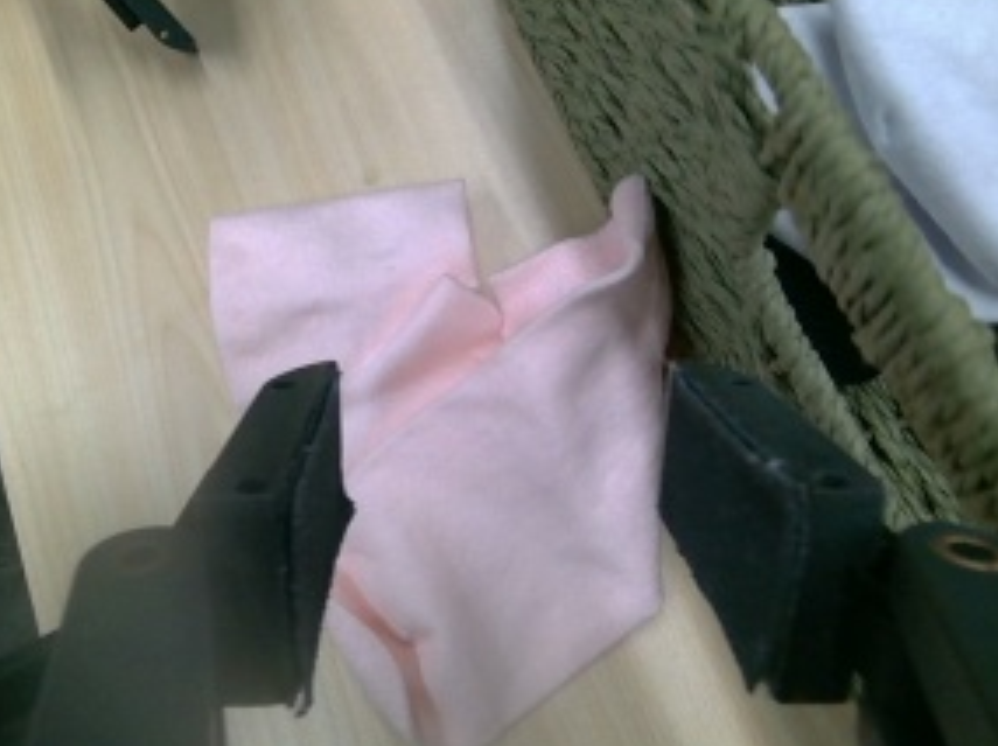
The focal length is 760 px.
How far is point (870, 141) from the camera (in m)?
0.182
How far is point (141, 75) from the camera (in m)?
0.274
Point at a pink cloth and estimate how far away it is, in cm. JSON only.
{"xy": [502, 387], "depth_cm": 20.2}
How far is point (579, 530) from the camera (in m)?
0.208
